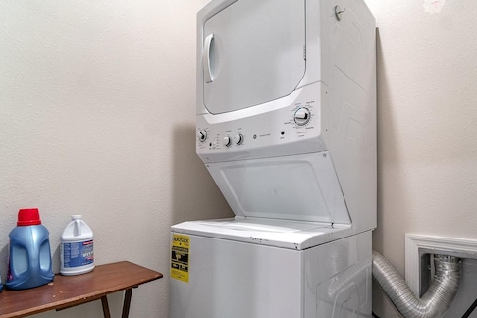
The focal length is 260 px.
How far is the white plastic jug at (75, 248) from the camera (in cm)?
114.1
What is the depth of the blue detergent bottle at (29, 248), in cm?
99.1
